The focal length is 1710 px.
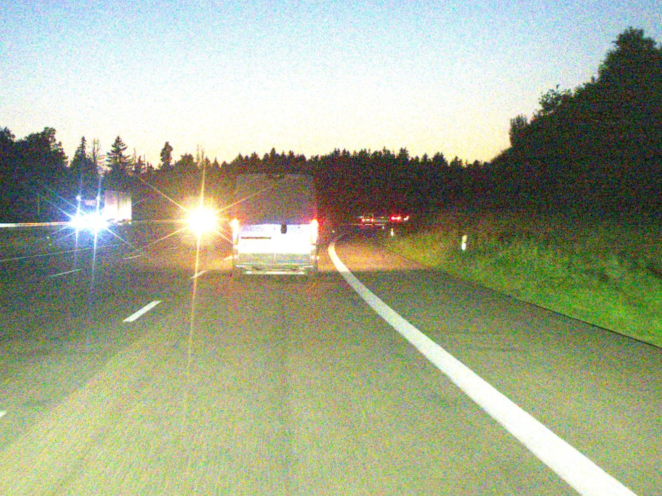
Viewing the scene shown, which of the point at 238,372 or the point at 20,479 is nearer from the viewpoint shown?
the point at 20,479

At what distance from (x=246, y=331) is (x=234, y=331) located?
16cm

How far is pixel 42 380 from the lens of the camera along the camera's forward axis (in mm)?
15741

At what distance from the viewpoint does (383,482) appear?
10.0 m

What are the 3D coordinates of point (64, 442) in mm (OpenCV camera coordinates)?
(-1796, 1305, 11453)

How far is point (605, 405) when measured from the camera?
14.4m

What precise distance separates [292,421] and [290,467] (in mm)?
2337

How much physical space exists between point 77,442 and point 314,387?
4.39m

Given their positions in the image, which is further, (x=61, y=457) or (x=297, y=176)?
(x=297, y=176)

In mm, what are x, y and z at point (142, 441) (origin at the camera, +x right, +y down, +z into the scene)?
(-1282, 1312, 11636)

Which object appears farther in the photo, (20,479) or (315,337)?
(315,337)

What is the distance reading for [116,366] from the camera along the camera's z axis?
17177mm

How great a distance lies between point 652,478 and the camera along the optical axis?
33.9ft

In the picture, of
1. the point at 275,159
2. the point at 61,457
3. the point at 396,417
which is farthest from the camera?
the point at 275,159

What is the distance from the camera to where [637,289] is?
28.0 meters

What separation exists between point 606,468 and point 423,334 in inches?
470

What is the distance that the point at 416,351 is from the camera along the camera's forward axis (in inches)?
771

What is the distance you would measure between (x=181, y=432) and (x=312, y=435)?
0.93 meters

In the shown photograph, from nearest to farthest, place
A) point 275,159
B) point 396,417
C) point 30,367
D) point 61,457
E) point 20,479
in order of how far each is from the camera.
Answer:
point 20,479 < point 61,457 < point 396,417 < point 30,367 < point 275,159

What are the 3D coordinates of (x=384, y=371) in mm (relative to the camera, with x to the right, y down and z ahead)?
(536, 1231, 17168)

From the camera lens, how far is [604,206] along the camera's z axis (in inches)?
1958

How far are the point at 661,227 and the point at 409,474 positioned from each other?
29029 mm

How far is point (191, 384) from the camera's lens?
1551 cm
